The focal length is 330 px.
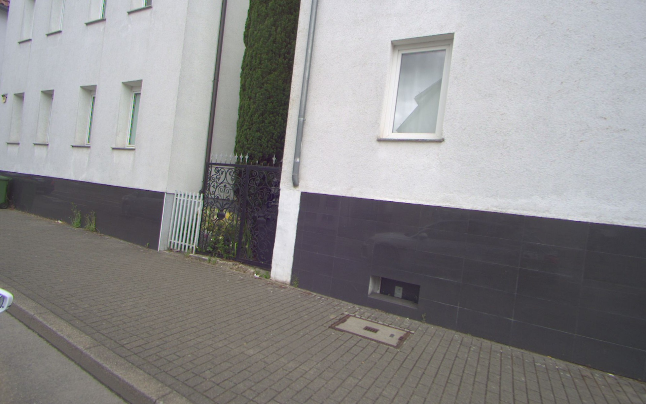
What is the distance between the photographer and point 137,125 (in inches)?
315

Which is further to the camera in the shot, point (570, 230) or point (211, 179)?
point (211, 179)

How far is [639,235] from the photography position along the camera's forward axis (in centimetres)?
341

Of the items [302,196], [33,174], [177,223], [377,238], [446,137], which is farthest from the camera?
[33,174]

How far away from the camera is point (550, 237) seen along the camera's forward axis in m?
3.77

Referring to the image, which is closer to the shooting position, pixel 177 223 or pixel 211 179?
pixel 177 223

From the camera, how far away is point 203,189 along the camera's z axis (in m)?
7.40

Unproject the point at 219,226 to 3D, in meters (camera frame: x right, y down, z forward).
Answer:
(-2.04, 0.29, 6.44)

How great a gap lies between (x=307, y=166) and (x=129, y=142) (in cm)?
506

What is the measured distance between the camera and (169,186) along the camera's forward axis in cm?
678

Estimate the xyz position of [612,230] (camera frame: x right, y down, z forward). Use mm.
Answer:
(3050, 196, 3514)

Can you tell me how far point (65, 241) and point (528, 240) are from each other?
812 cm

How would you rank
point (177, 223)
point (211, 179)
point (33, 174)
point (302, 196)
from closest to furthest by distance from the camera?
point (302, 196)
point (177, 223)
point (211, 179)
point (33, 174)

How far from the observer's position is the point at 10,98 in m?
10.4

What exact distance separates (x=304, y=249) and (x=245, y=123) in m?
2.76

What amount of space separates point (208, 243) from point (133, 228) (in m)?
1.87

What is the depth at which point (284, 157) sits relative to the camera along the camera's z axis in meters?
6.66

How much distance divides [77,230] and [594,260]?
9.86 meters

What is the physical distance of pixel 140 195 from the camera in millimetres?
7123

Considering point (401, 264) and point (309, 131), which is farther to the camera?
point (309, 131)

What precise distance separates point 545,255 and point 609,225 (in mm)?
675

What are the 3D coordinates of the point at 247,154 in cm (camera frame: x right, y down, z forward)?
(-145, -102, 627)

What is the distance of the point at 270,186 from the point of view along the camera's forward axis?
6.63m
